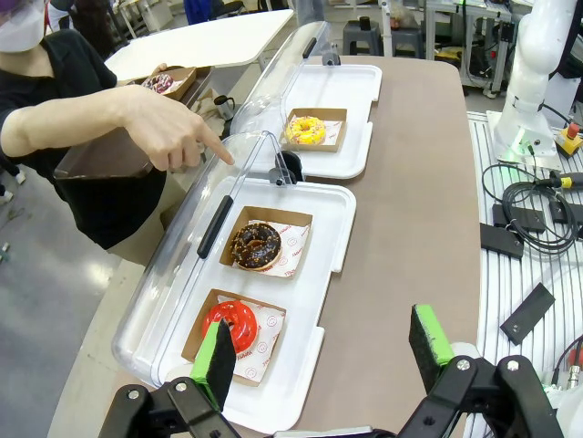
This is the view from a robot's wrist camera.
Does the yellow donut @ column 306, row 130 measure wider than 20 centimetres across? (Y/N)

N

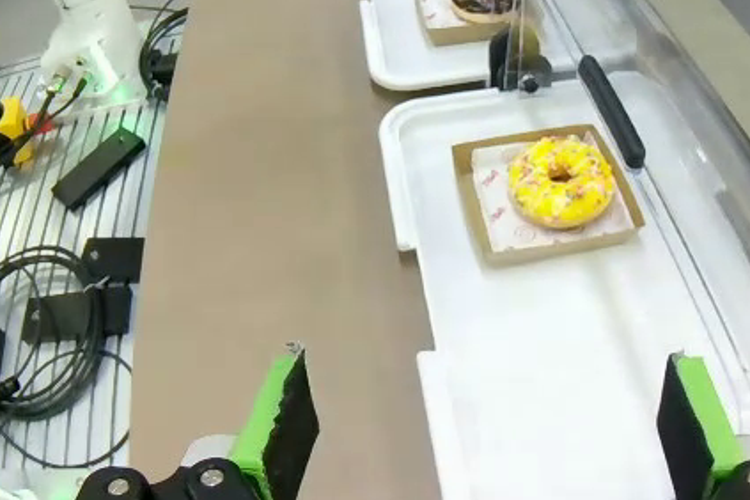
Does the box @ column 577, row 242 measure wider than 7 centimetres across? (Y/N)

Y

